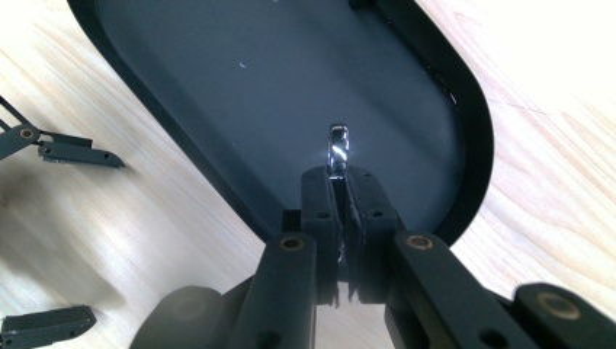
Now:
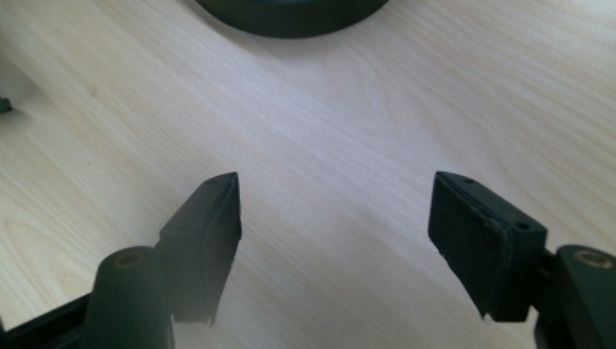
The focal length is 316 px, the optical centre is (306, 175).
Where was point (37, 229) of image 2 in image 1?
out of view
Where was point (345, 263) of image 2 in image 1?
out of view
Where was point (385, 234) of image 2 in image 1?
out of view
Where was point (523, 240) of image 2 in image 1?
on the gripper
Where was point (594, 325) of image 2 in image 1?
on the gripper
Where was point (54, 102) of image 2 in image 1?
[127, 303]
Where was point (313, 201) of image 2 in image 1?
out of view
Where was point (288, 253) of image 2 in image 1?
out of view
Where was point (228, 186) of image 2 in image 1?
on the gripper
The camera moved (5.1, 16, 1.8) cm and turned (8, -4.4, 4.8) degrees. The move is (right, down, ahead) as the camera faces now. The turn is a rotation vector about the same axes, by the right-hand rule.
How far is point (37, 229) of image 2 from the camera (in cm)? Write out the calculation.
Match in image 1: out of view, so can't triangulate
Depth by eye ≈ 16.6 cm
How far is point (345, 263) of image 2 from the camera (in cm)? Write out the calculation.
Match in image 1: out of view, so can't triangulate
Depth by eye ≈ 15.5 cm
